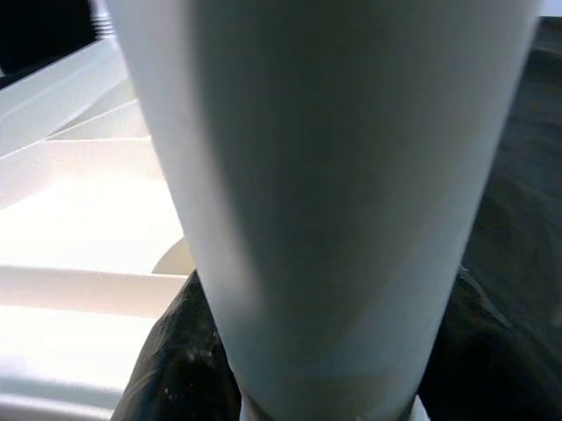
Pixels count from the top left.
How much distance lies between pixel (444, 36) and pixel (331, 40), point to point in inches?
0.5 in
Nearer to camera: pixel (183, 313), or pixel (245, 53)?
Pixel (245, 53), I think.
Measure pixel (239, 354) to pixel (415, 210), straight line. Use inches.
They're about 1.5 in apart.
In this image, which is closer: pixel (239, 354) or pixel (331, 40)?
Pixel (331, 40) is the nearer one.
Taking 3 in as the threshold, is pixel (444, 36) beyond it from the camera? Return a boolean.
false
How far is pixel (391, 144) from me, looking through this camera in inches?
Looks like 1.6 in.
